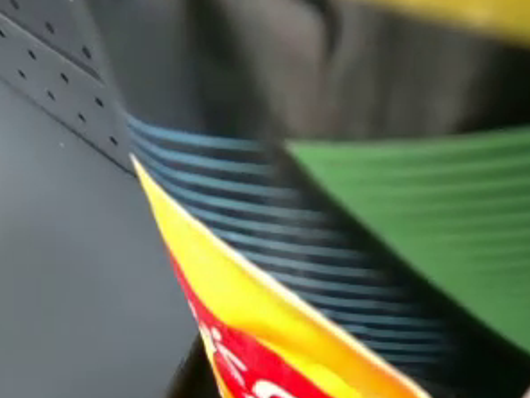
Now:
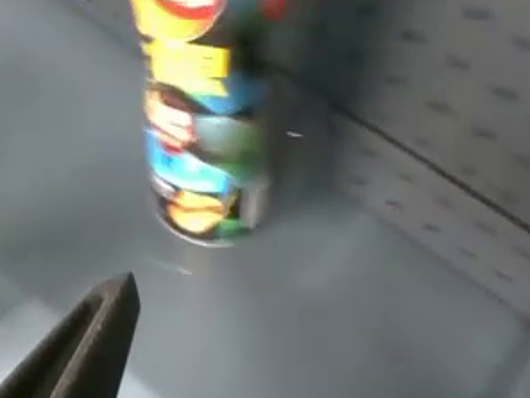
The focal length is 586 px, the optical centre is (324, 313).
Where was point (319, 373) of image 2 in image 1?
out of view
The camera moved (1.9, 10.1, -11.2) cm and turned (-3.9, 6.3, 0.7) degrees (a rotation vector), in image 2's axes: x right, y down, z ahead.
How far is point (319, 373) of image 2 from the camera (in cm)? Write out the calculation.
Match in image 1: out of view, so can't triangulate
Estimated depth ≈ 32.5 cm
